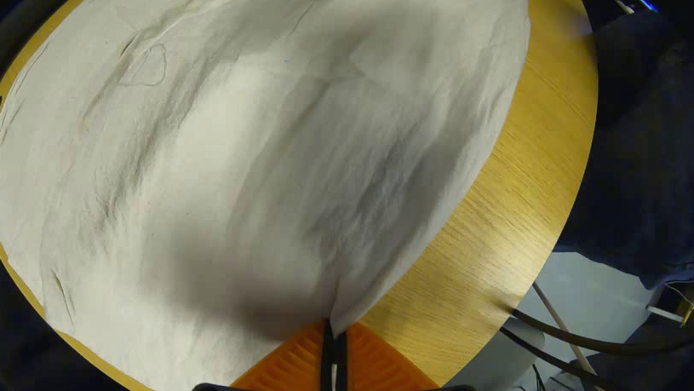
Please report the distance between the lens and the wooden table at pixel column 513, row 189. Answer in mm. Return JSON. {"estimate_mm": 106}
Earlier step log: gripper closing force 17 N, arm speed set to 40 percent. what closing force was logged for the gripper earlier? 17 N
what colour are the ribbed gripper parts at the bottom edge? They're orange.
For this image, is the spot at column 511, row 44 less than 67 mm away from the camera? Return JSON. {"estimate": false}
How much distance lies between the wooden table at pixel column 513, row 189 and the spot at column 398, row 13, point to point (mm)? Return JSON. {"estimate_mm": 106}
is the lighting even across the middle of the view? No, there are bright patches and soft dark shadows across it.
Estimate depth: the spot at column 155, row 173. Answer in mm. Return JSON. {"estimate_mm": 90}
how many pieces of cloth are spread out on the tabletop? Just one
